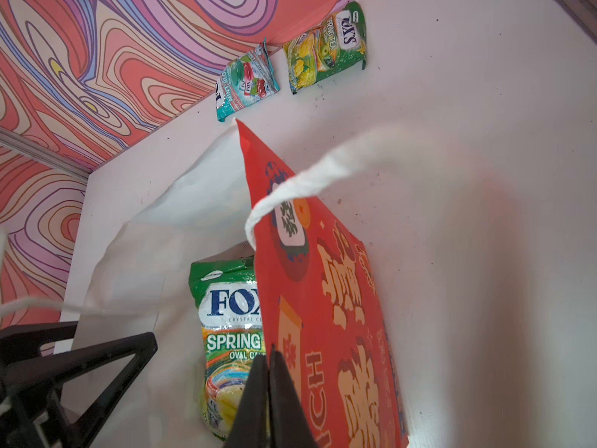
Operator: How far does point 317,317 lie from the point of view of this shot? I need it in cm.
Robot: ~13.6 centimetres
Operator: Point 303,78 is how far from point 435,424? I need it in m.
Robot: ~0.498 metres
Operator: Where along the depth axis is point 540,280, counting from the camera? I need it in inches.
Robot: ~11.5 inches
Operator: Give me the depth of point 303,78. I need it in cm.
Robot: ~46.4 centimetres
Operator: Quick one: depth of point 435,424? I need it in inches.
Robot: ~11.1 inches
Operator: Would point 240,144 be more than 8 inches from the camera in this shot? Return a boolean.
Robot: False
